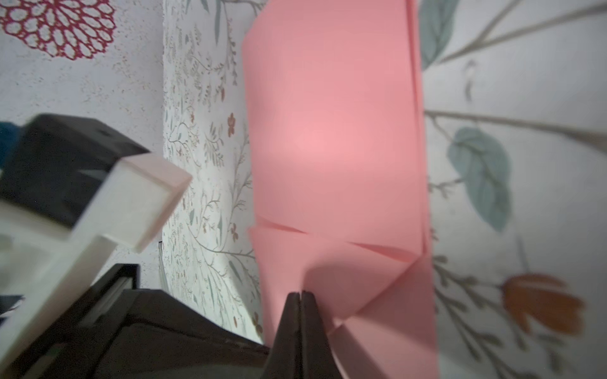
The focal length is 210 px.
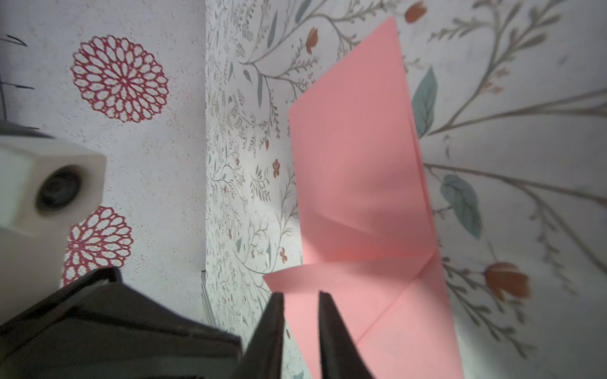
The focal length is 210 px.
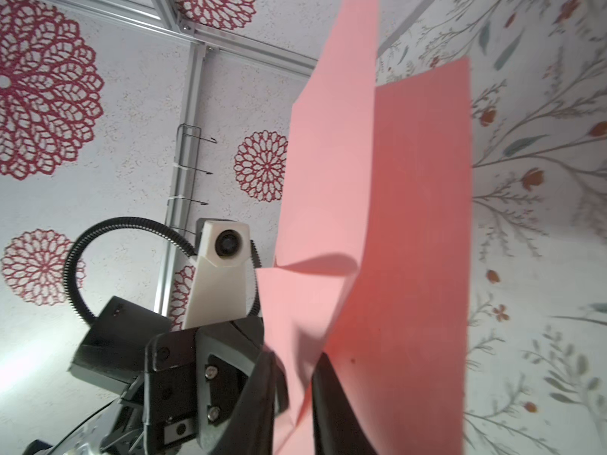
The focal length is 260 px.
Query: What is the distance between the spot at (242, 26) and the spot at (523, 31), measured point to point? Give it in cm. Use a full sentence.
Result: Taking depth into account, the spot at (242, 26) and the spot at (523, 31) are 50.8 cm apart.
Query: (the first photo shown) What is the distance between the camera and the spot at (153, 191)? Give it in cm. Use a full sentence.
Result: By my estimate, the spot at (153, 191) is 7.6 cm from the camera.
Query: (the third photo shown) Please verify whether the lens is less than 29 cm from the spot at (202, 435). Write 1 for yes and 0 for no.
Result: 1
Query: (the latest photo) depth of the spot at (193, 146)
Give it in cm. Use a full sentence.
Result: The camera sees the spot at (193, 146) at a depth of 57.6 cm.
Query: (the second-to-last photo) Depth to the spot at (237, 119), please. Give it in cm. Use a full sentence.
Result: In camera coordinates, the spot at (237, 119) has a depth of 31.0 cm.
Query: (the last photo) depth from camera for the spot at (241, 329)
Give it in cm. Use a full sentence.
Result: Looking through the camera, the spot at (241, 329) is about 17.0 cm away.
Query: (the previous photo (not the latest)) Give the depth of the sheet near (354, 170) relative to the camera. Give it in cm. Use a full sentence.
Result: The distance between the lens and the sheet near (354, 170) is 12.5 cm.
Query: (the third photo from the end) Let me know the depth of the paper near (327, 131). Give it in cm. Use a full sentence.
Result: The range from the camera to the paper near (327, 131) is 8.2 cm.
